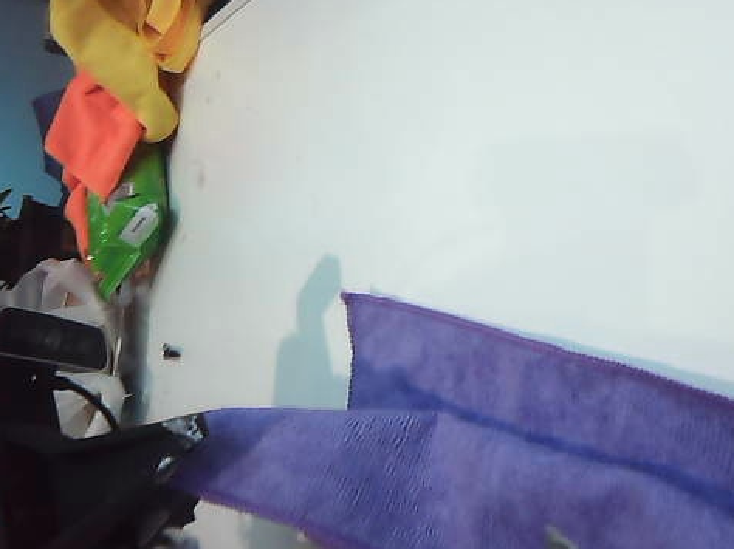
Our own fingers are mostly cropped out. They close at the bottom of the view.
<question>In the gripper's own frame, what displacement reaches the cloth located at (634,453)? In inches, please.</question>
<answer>Right: 2.8 inches / down: 3.6 inches / forward: 4.1 inches.</answer>
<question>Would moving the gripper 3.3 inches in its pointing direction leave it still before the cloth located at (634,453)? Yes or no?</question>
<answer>Yes.</answer>
